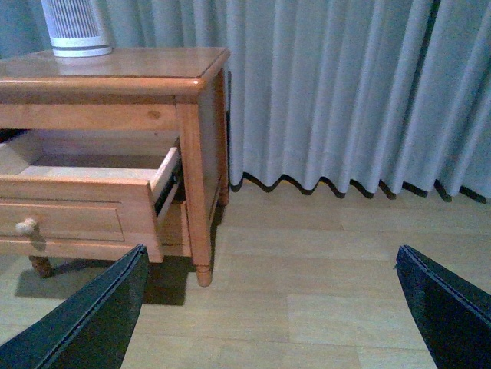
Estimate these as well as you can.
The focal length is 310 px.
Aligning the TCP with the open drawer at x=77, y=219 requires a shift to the left.
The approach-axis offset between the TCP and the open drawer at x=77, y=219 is 10.6 inches.
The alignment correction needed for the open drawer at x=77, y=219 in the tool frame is 9.6 inches to the left and 7.1 inches down.
